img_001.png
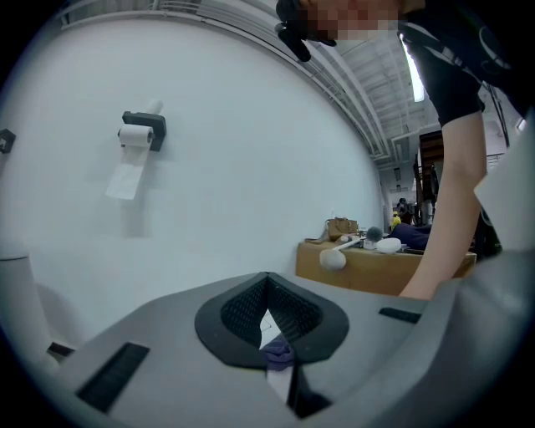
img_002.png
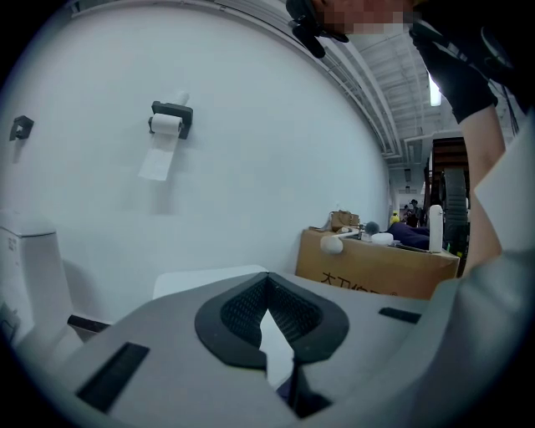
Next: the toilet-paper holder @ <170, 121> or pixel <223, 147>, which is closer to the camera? The toilet-paper holder @ <170, 121>
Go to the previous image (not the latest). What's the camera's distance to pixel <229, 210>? 50.7 cm
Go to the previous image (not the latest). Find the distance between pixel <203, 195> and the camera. 45.4 cm
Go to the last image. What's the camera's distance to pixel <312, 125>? 80.1 cm
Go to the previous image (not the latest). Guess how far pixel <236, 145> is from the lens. 53.5 cm
